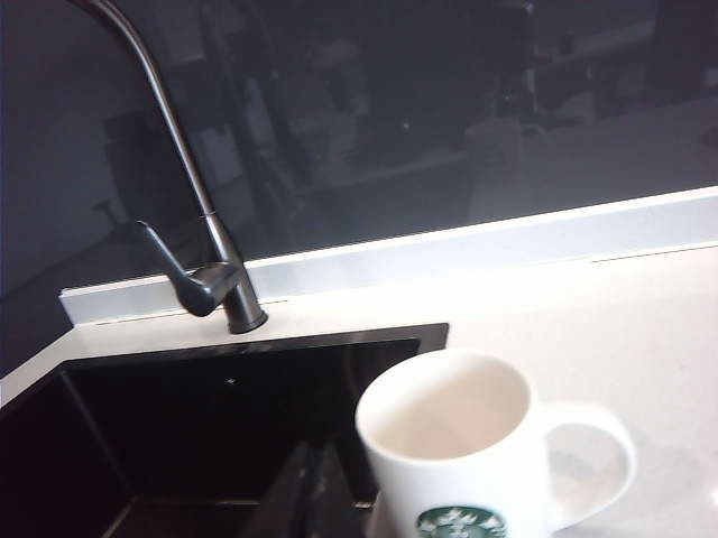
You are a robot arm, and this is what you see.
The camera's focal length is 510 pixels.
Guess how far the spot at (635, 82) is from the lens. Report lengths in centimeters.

Estimated at 48.8 centimeters.

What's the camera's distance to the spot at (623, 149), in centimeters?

Looks like 51.4 centimeters.

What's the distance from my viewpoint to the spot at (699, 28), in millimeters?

About 459 millimeters from the camera.

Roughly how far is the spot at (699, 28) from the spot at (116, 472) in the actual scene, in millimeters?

Somewhere around 800 millimeters.

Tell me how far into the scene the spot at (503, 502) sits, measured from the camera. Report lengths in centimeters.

Around 21.6 centimeters.

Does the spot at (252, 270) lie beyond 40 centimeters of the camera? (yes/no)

Yes

